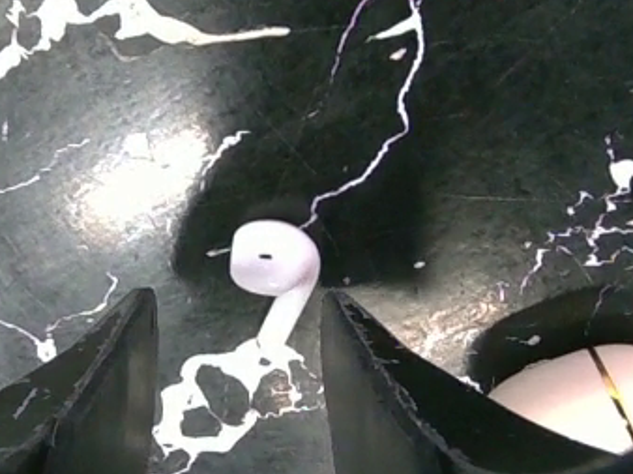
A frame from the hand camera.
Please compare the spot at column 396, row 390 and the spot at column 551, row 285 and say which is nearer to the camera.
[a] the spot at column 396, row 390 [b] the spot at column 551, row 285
a
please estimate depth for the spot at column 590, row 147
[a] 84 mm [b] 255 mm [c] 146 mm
c
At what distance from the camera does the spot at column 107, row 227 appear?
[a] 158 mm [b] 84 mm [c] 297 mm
a
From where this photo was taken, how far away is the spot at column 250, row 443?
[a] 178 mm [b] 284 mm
a
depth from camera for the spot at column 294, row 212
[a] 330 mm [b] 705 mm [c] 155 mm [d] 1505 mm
c
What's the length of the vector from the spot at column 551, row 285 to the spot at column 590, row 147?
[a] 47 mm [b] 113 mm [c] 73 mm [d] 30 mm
d
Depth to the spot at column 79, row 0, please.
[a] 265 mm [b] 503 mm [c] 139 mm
c
